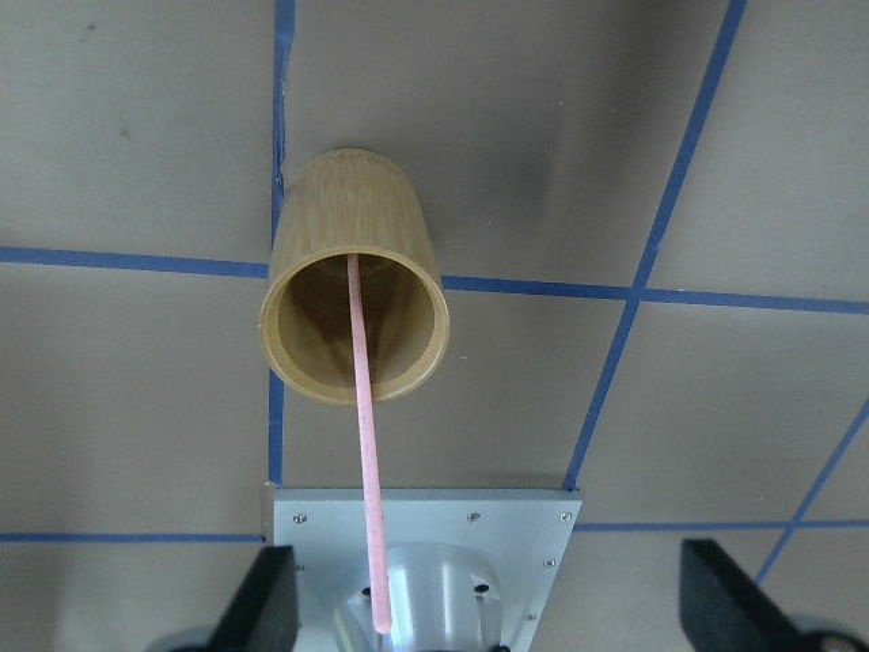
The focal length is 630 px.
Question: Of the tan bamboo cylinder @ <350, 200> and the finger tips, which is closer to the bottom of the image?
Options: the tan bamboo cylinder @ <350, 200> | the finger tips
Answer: the finger tips

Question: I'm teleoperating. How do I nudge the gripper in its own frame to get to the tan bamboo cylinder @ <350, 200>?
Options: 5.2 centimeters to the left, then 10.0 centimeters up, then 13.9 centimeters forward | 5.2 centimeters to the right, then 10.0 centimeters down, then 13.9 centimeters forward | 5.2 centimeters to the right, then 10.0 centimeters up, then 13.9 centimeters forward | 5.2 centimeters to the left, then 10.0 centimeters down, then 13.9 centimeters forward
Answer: 5.2 centimeters to the left, then 10.0 centimeters up, then 13.9 centimeters forward

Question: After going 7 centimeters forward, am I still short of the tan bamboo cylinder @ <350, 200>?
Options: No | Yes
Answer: Yes

